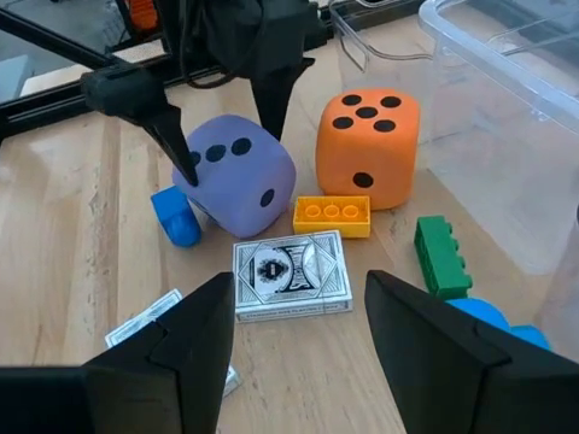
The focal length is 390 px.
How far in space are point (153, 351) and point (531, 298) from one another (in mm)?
301

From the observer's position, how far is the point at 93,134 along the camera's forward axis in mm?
519

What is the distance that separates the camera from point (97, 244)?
37.9cm

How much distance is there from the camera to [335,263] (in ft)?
1.005

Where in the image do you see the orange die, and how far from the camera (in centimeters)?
(367, 152), 31.1 centimeters

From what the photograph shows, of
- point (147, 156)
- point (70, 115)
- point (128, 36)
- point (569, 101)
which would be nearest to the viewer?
point (569, 101)

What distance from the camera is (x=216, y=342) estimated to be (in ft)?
0.260

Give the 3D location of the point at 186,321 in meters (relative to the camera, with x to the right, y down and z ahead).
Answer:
(-0.019, 0.020, 0.072)

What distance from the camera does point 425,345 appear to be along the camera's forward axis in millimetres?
75

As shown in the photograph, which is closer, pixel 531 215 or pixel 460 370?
pixel 460 370

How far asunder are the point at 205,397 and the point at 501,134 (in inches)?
10.43

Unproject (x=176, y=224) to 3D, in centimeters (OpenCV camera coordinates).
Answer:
(-10.2, 0.7, 34.6)

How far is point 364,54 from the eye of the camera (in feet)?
1.265

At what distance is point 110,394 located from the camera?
1.46 inches

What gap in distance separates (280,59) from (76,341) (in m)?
0.273

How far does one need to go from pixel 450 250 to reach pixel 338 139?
0.388 ft

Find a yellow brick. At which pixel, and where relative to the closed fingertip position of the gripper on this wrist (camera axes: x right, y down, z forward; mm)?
[332,216], offset (33, -20, 227)

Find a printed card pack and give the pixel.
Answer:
(293,276)

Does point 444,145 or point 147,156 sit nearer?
point 444,145

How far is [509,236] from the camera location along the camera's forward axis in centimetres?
32.3
